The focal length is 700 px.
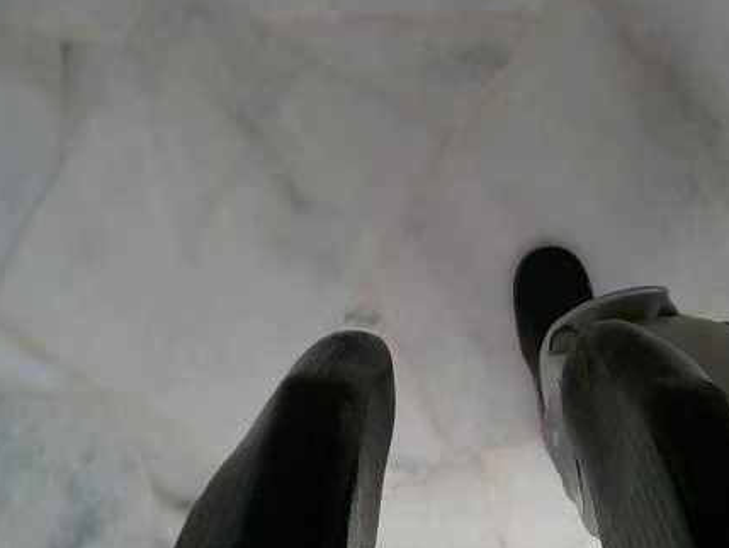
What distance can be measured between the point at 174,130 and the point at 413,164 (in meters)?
0.236

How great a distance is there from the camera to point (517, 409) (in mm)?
640

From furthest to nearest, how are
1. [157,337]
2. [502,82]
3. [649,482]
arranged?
[157,337] > [502,82] > [649,482]

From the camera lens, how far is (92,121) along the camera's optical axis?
0.714m

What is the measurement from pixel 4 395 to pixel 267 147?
0.379m

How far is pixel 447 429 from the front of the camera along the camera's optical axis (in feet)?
2.146

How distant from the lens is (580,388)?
0.304 ft

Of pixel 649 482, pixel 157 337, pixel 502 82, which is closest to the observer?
pixel 649 482

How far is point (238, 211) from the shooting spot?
68.6cm

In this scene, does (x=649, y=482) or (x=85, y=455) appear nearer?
(x=649, y=482)

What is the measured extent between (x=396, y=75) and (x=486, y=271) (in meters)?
0.200

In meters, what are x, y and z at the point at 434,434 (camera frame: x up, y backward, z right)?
(-0.155, -0.657, 0.067)

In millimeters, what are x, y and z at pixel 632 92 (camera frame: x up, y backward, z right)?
(165, -615, 244)

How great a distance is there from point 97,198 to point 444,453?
423mm

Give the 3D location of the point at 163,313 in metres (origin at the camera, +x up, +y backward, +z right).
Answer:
(-0.040, -0.706, -0.197)

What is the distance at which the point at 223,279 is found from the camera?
692 millimetres

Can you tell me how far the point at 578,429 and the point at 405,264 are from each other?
0.564 meters

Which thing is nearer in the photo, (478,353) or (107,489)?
(478,353)

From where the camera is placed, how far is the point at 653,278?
615mm

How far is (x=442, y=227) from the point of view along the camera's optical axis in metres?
0.649

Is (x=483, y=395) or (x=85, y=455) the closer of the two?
(x=483, y=395)

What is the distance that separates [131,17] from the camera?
705 mm

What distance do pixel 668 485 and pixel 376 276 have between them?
60.0cm
